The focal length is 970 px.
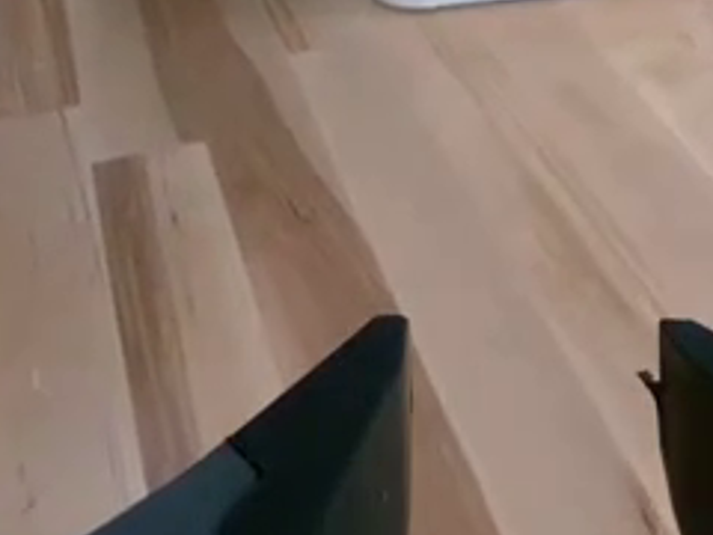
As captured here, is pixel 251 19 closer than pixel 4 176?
No

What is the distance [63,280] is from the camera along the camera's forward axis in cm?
34.0

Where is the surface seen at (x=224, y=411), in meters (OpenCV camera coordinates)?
(-0.039, 0.043, 0.300)

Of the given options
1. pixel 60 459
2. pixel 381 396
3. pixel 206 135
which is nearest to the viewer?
pixel 381 396

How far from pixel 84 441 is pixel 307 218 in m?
0.11

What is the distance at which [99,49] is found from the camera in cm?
43.7

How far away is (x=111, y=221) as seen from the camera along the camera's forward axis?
359mm

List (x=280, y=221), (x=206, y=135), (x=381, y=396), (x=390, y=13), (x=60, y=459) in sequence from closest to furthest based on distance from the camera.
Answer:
1. (x=381, y=396)
2. (x=60, y=459)
3. (x=280, y=221)
4. (x=206, y=135)
5. (x=390, y=13)

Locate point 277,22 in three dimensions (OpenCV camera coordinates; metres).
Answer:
(-0.036, -0.114, 0.445)

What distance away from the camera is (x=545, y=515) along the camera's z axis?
0.27 metres

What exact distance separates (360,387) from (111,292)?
0.26 metres

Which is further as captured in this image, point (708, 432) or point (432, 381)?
point (432, 381)

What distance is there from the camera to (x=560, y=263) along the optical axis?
1.094ft

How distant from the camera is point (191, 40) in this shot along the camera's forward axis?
0.44 m

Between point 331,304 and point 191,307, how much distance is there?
0.05m

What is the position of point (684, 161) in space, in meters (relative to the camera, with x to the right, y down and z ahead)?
(0.129, -0.041, 0.367)

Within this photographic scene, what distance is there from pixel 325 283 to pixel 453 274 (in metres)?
0.04

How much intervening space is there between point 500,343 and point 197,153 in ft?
0.48

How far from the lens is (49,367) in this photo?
316 mm

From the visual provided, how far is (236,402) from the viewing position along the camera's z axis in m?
0.30

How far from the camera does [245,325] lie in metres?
0.32

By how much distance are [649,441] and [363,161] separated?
156mm

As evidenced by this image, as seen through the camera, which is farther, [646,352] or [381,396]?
[646,352]
